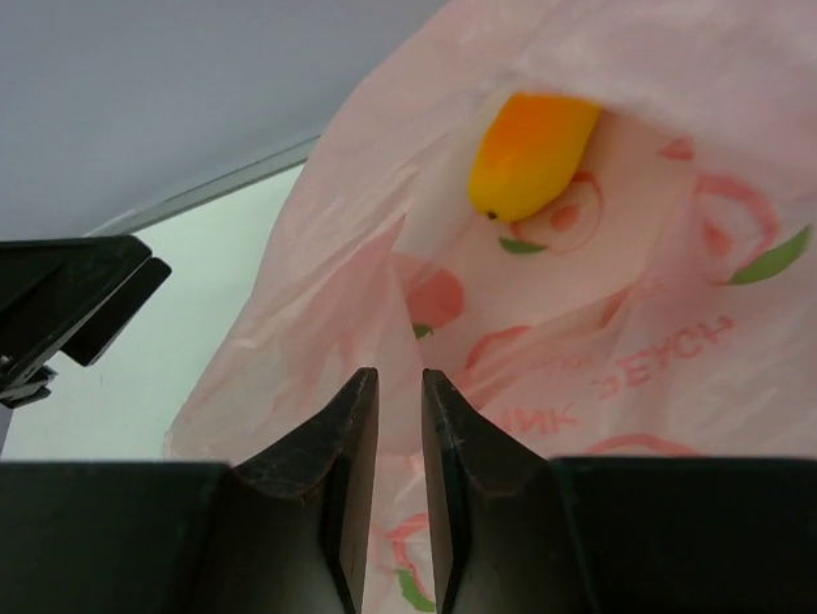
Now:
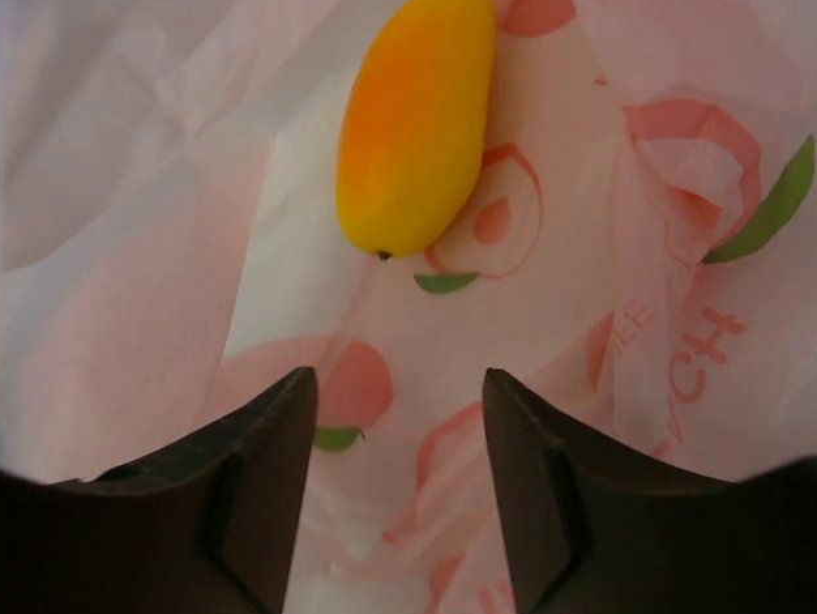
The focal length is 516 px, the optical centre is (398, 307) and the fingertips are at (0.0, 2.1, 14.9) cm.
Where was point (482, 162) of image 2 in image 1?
[572, 178]
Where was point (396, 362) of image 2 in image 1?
[470, 289]
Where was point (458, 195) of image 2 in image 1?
[551, 193]
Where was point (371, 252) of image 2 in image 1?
[482, 212]
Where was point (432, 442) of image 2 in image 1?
[483, 343]
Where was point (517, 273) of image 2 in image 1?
[573, 253]
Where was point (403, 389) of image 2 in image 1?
[471, 307]
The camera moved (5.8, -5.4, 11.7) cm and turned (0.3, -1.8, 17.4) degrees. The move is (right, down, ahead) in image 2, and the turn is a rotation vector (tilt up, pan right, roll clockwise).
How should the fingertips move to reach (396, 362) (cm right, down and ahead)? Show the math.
Match in image 1: (470, 289)
Lens distortion: small
Without the rotation = (470, 289) rotated by (-0.3, 1.8, -17.4) degrees = (478, 268)
Parallax in y = 268 − 362 = -94 px
Pixels from centre = 268 − 307 = -39 px
Depth = (focal length × move down − pixels from centre × move ahead) ÷ parallax = (516 × (-5.4) − (-39) × 11.7) ÷ (-94) = (-2786.4 − (-456.3)) ÷ (-94) = -2330.1 ÷ (-94) = 24.8 cm
Right of the camera = (x − centre x) × depth ÷ focal length = (396 − 398) × 24.8 ÷ 516 = -0.1 cm
Down from the camera = (y − centre y) × depth ÷ focal length = (362 − 307) × 24.8 ÷ 516 = 2.6 cm
Offset = (right, down, depth) − fingertips = (-0.1, 2.6, 24.8) − (0.0, 2.1, 14.9) = (-0.1, 0.5, 9.9) cm
Between the fingers? no
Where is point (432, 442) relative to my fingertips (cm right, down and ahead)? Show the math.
Match in image 1: (483, 343)
Lens distortion: small
Without the rotation = (483, 343) rotated by (-0.3, 1.8, -17.4) degrees = (507, 316)
Parallax in y = 316 − 442 = -126 px
Pixels from centre = 316 − 307 = 9 px
Depth = (focal length × move down − pixels from centre × move ahead) ÷ parallax = (516 × (-5.4) − 9 × 11.7) ÷ (-126) = (-2786.4 − 105.3) ÷ (-126) = -2891.7 ÷ (-126) = 22.9 cm
Right of the camera = (x − centre x) × depth ÷ focal length = (432 − 398) × 22.9 ÷ 516 = 1.5 cm
Down from the camera = (y − centre y) × depth ÷ focal length = (442 − 307) × 22.9 ÷ 516 = 6.0 cm
Offset = (right, down, depth) − fingertips = (1.5, 6.0, 22.9) − (0.0, 2.1, 14.9) = (1.5, 3.9, 8.0) cm
Between the fingers? no
